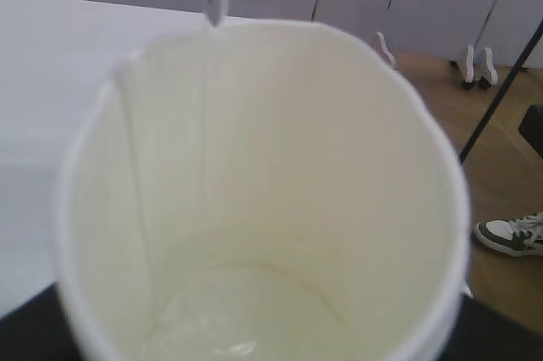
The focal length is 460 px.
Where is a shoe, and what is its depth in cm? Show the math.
Position in the image: (515, 237)
Edges: (508, 220), (510, 255)
Span in pixels = √((510 − 508)² + (255 − 220)²) = 35 px
Real span ≈ 10.2 cm
Depth = focal length × real span / span in pixels = 460 × 10.2 / 35 = 134.1 cm
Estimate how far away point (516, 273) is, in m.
1.220
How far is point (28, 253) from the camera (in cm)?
23.0
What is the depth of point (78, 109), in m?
0.334
